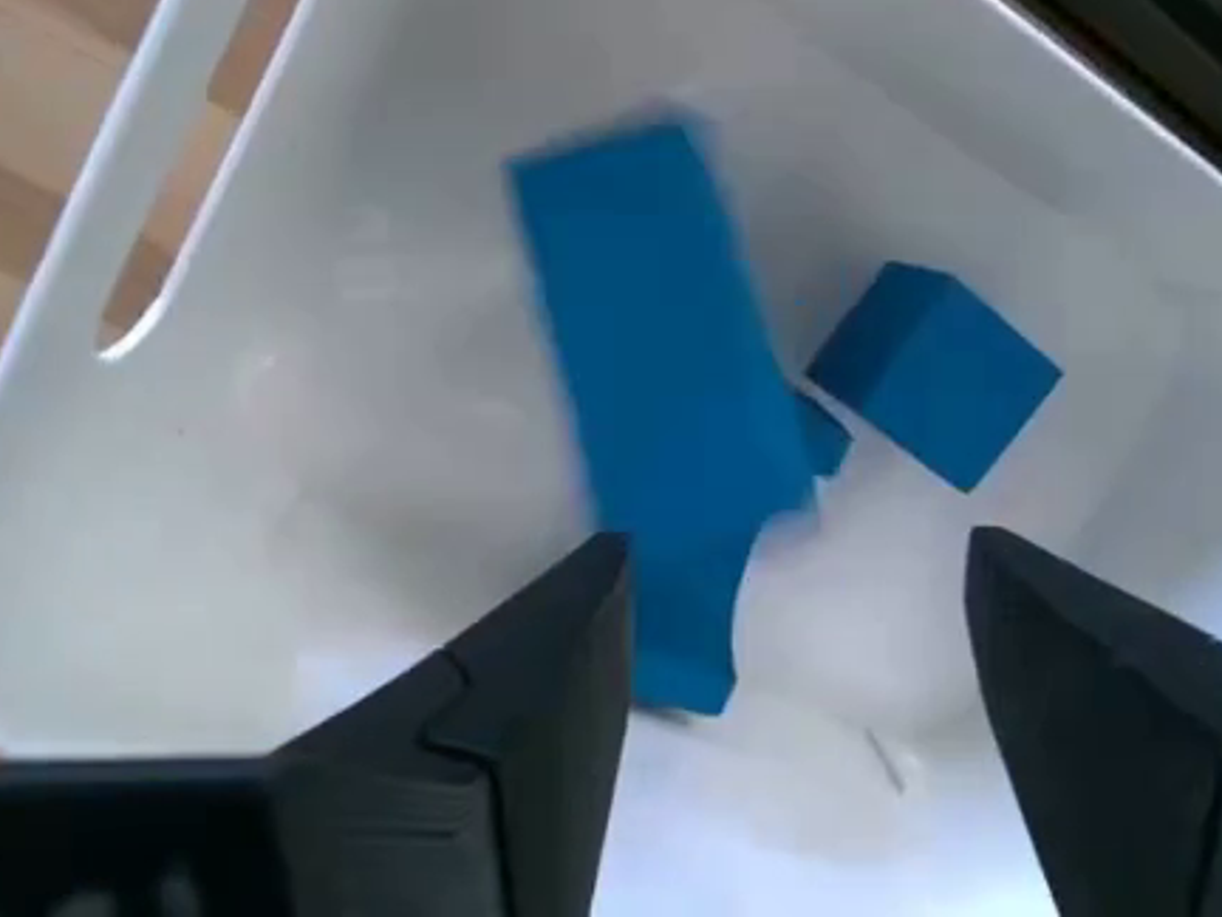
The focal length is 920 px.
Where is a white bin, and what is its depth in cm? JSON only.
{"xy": [255, 493], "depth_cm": 18.0}
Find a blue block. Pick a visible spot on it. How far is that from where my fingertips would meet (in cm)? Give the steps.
Where the fingertips would meet: at (809, 567), depth: about 10.9 cm
Blue block: at (926, 363), depth: about 16.5 cm
Ahead = object depth - fingertip depth = 16.5 - 10.9 = 5.6 cm
Right of the fingertips: about 2.6 cm
Down from the fingertips: about -2.7 cm
Straight-line distance = sqrt(ahead^2 + right^2 + down^2) = sqrt(5.6^2 + 2.6^2 + (-2.7)^2) = 6.7 cm
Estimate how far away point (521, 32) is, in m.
0.165
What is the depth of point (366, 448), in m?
0.183
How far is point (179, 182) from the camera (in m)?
0.163
